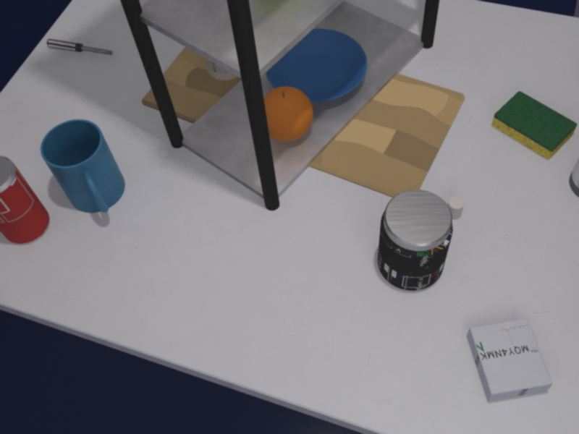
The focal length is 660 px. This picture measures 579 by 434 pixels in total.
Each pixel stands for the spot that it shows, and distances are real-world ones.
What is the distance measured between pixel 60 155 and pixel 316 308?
41.5cm

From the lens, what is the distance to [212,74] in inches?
41.45

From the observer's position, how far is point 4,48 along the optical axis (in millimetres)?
2462

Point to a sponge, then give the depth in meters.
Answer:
(534, 124), 0.931 meters

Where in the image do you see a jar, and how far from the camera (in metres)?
[414, 239], 0.742 metres

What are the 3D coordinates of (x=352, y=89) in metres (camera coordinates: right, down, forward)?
(0.093, -0.190, 0.979)

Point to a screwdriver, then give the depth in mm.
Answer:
(74,46), 1105 mm

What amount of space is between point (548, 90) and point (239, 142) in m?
0.475

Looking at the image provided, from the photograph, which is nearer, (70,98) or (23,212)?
(23,212)

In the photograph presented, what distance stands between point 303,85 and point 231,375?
464 mm

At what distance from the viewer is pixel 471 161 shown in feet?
3.068

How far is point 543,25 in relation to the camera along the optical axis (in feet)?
3.513

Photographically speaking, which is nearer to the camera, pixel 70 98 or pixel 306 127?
pixel 306 127

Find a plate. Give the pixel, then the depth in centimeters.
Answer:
(320, 66), 103.8 centimeters

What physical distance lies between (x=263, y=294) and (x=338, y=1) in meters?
0.372

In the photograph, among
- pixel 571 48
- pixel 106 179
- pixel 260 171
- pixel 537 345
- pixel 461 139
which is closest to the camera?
pixel 537 345

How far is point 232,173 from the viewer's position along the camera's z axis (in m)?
0.942

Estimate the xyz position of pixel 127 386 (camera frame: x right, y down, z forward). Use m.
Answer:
(-0.423, 0.444, 1.720)

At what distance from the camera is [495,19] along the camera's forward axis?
1.086 meters

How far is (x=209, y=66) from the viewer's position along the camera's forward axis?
1.039 metres

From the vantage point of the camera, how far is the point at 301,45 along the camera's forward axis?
3.459 feet
